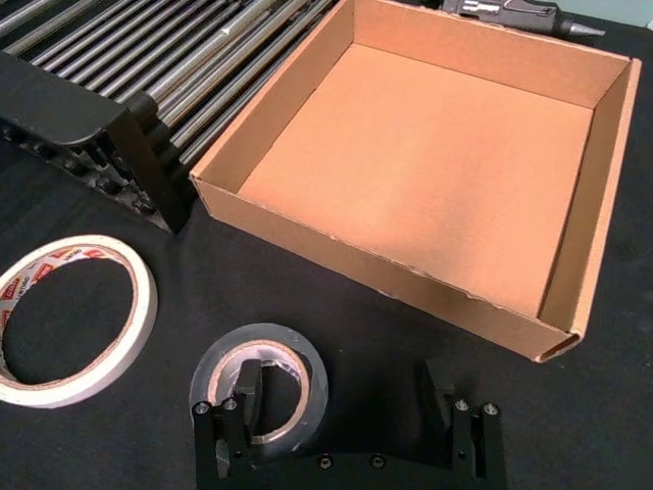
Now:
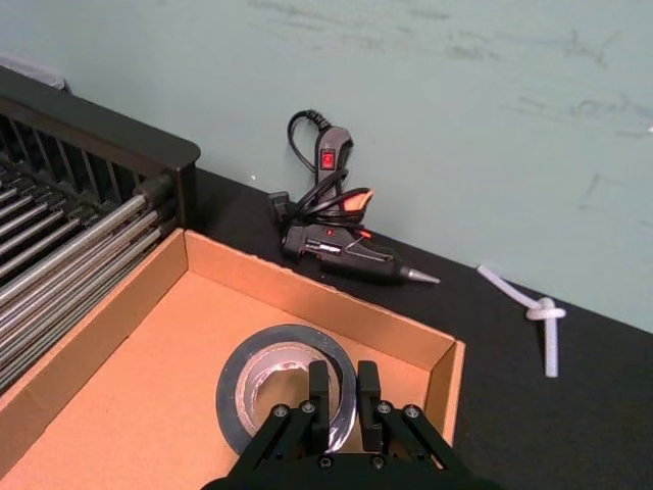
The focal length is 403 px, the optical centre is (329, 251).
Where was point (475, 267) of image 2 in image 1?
[644, 26]
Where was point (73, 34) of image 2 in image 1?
out of view
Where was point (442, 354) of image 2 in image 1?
[612, 82]
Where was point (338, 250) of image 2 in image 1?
[497, 8]
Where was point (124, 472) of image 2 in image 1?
[338, 170]
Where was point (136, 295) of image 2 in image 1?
[323, 47]
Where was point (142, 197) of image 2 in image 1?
out of view
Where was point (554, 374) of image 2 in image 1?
out of view
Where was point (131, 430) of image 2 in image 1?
[336, 146]
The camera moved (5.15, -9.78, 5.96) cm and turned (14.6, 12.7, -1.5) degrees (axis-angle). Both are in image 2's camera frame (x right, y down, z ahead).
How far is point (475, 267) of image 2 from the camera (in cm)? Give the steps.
Same point in image 1: (644, 26)
Lens distortion: small
Without the rotation = (644, 26) rotated by (-14.6, -12.7, 1.5) degrees = (503, 170)
Parallax in y = 170 - 267 = -97 px
Pixels from centre = 170 - 251 = -81 px
Depth = (focal length * move down - pixels from centre * move ahead) / parallax = (403 * (-9.78) - (-81) * 5.96) / (-97) = (-3941.34 - (-482.76)) / (-97) = -3458.58 / (-97) = 35.7 cm
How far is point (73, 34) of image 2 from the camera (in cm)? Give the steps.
Same point in image 1: out of view, so can't triangulate
Depth: about 35.6 cm
